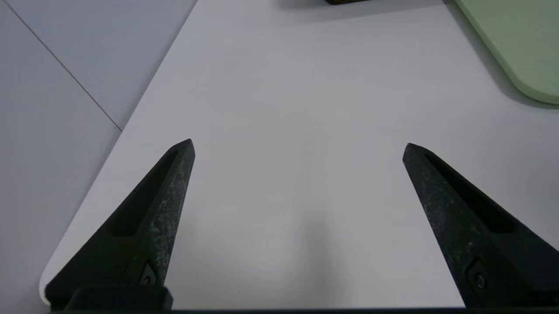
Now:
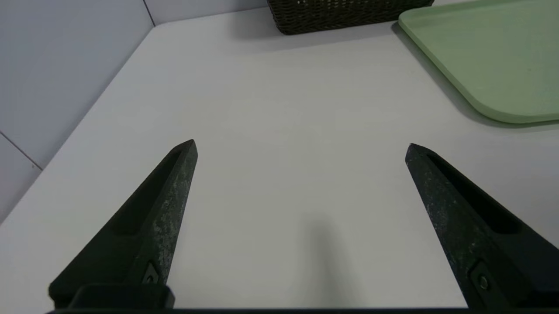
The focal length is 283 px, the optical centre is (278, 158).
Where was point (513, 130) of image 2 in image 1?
[554, 111]
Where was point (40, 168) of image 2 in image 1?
[120, 130]
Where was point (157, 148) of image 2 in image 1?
[213, 115]
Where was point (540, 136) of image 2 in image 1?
out of view
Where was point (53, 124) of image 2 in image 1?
[125, 92]
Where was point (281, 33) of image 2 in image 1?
[326, 2]
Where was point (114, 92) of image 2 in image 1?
[172, 62]
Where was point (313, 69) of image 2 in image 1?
[357, 43]
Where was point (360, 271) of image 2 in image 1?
[388, 228]
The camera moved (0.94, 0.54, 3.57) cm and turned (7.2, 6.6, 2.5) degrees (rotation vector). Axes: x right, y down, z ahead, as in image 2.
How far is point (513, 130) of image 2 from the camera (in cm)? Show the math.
Match in image 1: (554, 111)
Lens distortion: small
Corrected for the turn = (554, 111) rotated by (-7.2, -6.6, -2.5) degrees = (492, 140)
Parallax in x = 492 - 513 = -21 px
Pixels from centre = 492 - 278 = 214 px
Depth = (focal length * move right - pixels from centre * move ahead) / parallax = (283 * 0.94 - 214 * 3.57) / (-21) = (266.02 - 763.98) / (-21) = -497.96 / (-21) = 23.7 cm
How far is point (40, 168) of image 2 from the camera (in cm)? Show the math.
Match in image 1: (120, 130)
Lens distortion: small
Corrected for the turn = (120, 130) rotated by (-7.2, -6.6, -2.5) degrees = (74, 173)
Parallax in x = 74 - 40 = 34 px
Pixels from centre = 74 - 278 = -204 px
Depth = (focal length * move right - pixels from centre * move ahead) / parallax = (283 * 0.94 - (-204) * 3.57) / 34 = (266.02 - (-728.28)) / 34 = 994.3 / 34 = 29.2 cm
